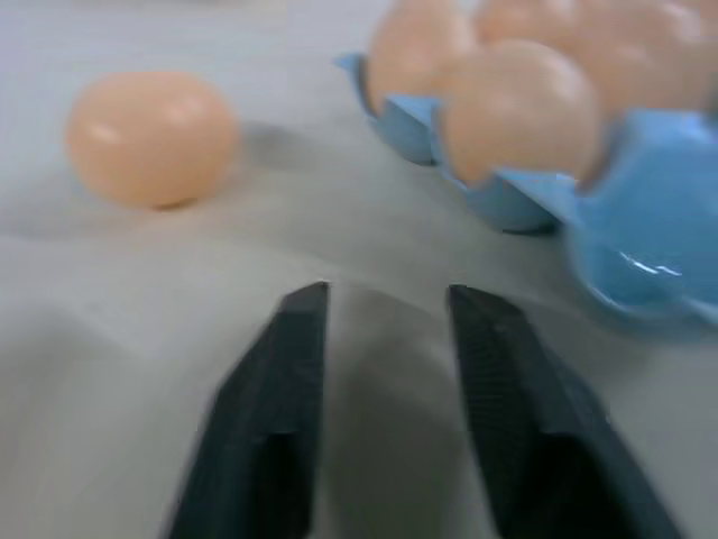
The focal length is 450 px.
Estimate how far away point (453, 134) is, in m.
0.110
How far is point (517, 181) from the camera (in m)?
0.101
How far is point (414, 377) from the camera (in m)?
0.095
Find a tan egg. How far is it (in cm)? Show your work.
Location: (522, 109)
Edge pixels: (442, 115), (599, 108)
Apparent size = √((599 - 442)² + (115 - 108)²) = 157 px
Physical size ≈ 3.8 cm
Distance = focal length × physical size / apparent size = 450 × 3.8 / 157 = 10.9 cm
